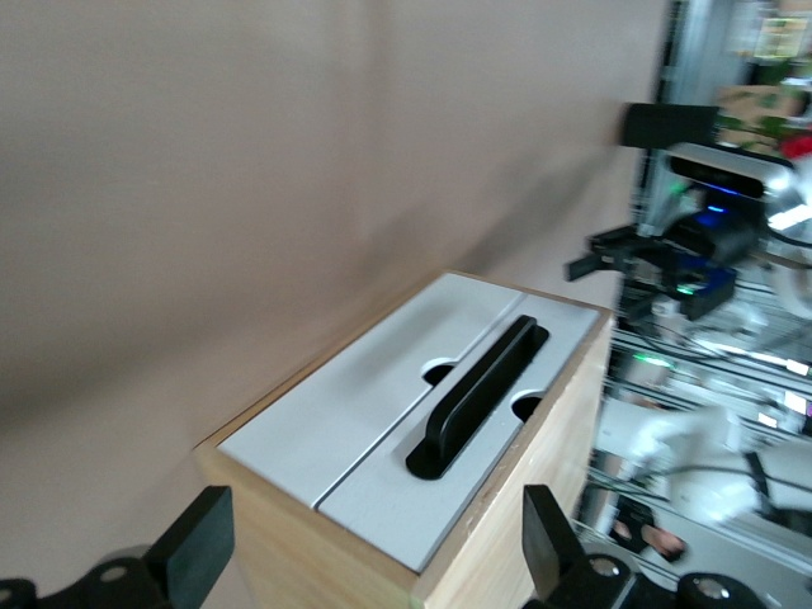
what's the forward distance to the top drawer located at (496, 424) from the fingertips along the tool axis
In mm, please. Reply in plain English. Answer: In the gripper's forward direction, the gap from the tips to the top drawer located at (496, 424) measures 200 mm.
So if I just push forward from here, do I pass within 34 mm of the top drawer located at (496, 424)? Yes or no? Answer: No
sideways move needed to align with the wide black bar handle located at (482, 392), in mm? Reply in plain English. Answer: Relative to the jaws, the side-to-side position of the wide black bar handle located at (482, 392) is 65 mm to the right.
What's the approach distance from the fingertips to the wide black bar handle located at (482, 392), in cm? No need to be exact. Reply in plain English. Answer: In the gripper's forward direction, the gap from the tips to the wide black bar handle located at (482, 392) measures 21 cm.
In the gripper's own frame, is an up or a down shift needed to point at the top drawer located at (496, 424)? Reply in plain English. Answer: For pointing at the top drawer located at (496, 424), the required vertical shift in the gripper frame is down.
